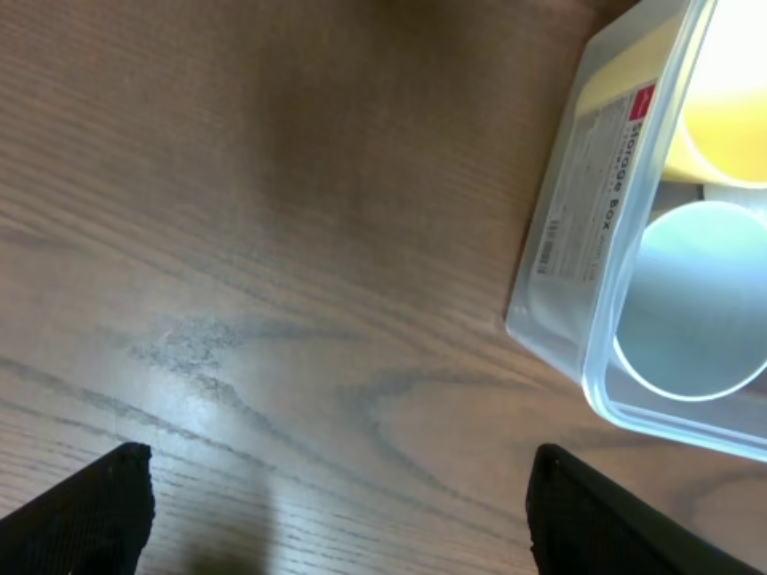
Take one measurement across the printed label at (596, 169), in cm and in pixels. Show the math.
Physical size: about 7.6 cm
Endpoints: (566, 278), (616, 99)
Size in the image = sqrt((616 - 566)^2 + (278 - 99)^2) = 186 px
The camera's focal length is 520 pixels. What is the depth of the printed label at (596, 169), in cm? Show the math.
Depth = focal length * physical size / size in the image = 520 * 7.6 / 186 = 21.2 cm
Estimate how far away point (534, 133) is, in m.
0.27
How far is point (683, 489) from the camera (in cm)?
30.8
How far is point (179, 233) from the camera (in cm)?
25.6
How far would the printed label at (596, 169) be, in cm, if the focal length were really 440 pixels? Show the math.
Depth = focal length * physical size / size in the image = 440 * 7.6 / 186 = 18.0 cm
